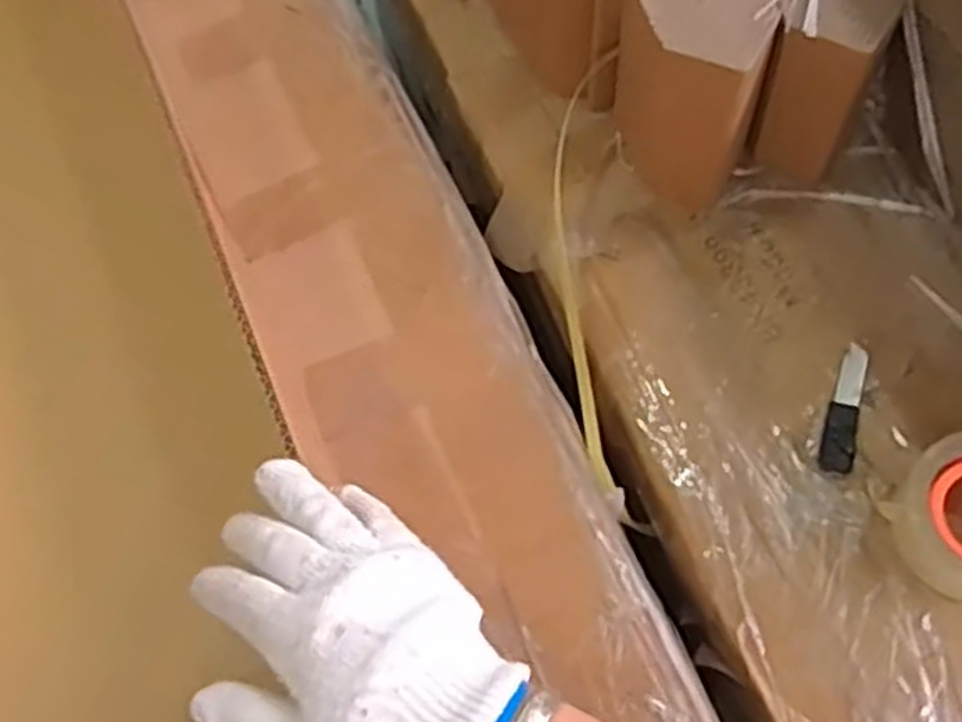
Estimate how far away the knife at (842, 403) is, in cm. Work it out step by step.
Edge pixels: (856, 343), (829, 476)
Real size across the view ≈ 9.8 cm
Size in pixels = √((856 - 829)² + (476 - 343)²) = 136 px
Focal length ≈ 960 px
Distance = focal length × real size / size in pixels = 960 × 9.8 / 136 = 69.2 cm
